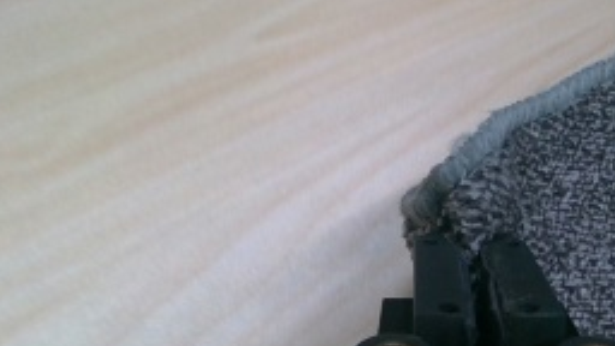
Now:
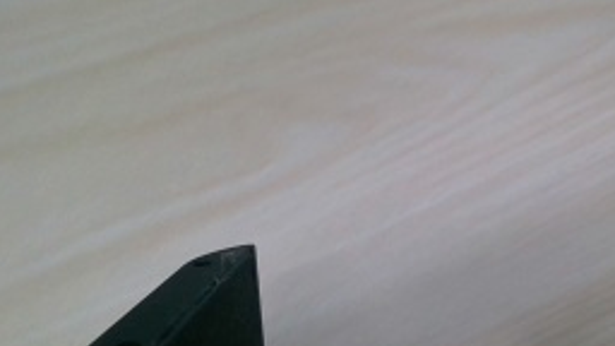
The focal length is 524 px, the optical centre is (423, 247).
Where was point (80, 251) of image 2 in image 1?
out of view
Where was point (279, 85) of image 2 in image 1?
out of view
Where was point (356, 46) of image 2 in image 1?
out of view
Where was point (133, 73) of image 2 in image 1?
out of view
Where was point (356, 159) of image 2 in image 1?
out of view
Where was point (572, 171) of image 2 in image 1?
out of view
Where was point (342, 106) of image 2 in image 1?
out of view
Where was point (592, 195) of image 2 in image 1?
out of view
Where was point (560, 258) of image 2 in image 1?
out of view
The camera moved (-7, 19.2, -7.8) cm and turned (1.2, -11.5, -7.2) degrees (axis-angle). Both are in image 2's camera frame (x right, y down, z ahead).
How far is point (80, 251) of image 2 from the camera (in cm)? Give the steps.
In image 1: out of view, so can't triangulate
Estimated depth ≈ 13.5 cm
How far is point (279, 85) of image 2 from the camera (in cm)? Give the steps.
In image 1: out of view, so can't triangulate
Estimated depth ≈ 15.9 cm
